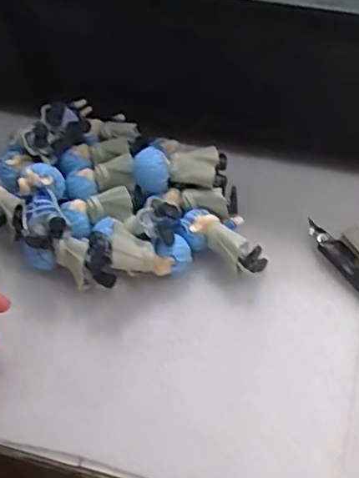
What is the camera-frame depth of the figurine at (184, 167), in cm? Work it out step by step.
Opposite edges: (132, 173), (219, 163)
Actual span across the line of sight ≈ 5.9 cm
Span in the image = √((219 - 132)² + (173 - 163)²) = 88 px
Focal length ≈ 540 px
Depth = focal length · actual span / span in the image = 540 · 5.9 / 88 = 36.2 cm
